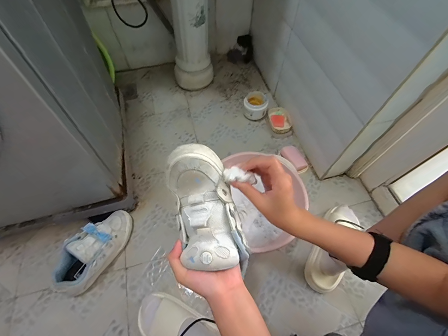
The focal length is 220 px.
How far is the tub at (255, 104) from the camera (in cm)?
96.5
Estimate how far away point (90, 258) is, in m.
0.588
